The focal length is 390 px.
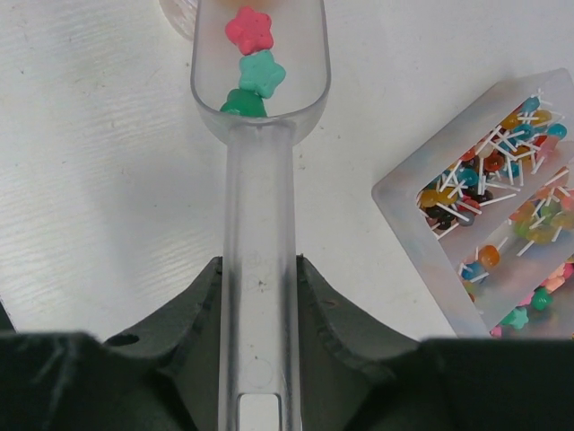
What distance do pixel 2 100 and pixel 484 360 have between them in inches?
11.89

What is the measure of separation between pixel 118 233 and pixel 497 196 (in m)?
0.315

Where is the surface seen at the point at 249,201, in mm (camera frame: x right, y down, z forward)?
(-13, -5, 133)

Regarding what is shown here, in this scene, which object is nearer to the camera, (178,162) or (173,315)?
(173,315)

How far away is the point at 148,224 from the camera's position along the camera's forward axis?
28.2 centimetres

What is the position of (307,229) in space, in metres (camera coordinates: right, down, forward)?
(0.016, 0.012, 0.326)

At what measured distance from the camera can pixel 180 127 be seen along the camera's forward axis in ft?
0.921

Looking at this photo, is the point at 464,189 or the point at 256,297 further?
the point at 464,189

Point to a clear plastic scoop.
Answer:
(260, 180)

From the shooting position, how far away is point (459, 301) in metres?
0.338

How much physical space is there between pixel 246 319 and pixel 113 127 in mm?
207

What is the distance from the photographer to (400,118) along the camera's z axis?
341 millimetres

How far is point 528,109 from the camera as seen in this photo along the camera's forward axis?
0.342 m

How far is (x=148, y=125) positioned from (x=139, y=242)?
8.6 cm

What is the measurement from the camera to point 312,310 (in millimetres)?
94

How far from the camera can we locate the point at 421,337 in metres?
0.381

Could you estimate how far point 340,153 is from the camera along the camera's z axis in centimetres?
32.7

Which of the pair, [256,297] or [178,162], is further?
[178,162]
